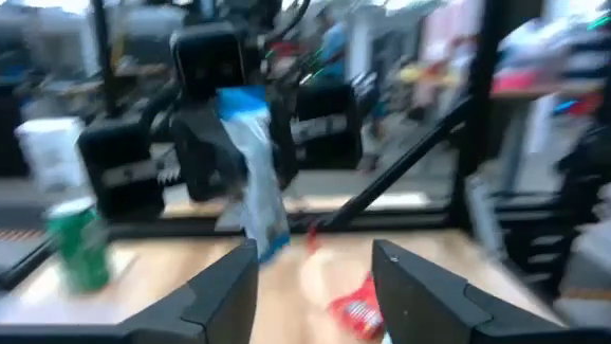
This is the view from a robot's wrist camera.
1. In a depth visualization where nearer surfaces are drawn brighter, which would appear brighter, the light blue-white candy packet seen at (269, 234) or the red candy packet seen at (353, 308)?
the light blue-white candy packet
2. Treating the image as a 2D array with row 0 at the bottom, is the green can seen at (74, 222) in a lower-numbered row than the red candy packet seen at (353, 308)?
no
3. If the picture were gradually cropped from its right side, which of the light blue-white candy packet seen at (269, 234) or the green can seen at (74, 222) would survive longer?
the green can
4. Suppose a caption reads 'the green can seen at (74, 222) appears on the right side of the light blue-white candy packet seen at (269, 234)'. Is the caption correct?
no
